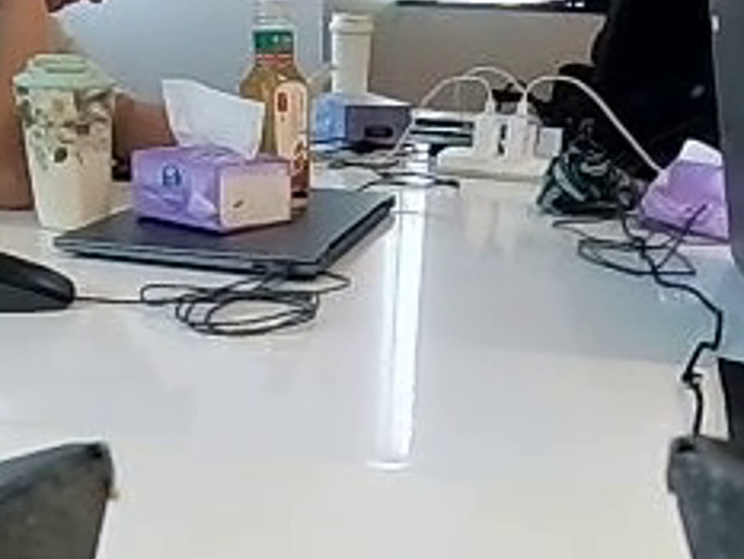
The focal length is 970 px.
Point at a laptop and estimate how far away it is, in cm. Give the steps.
Pixel: (292, 250)
Endpoints: (65, 233), (368, 233)
Span in pixels = 368 - 65 = 303 px
Actual span ≈ 26.8 cm
Depth = focal length × actual span / span in pixels = 970 × 26.8 / 303 = 85.8 cm
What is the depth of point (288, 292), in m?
0.751
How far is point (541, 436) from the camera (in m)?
0.534
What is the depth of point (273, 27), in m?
0.925
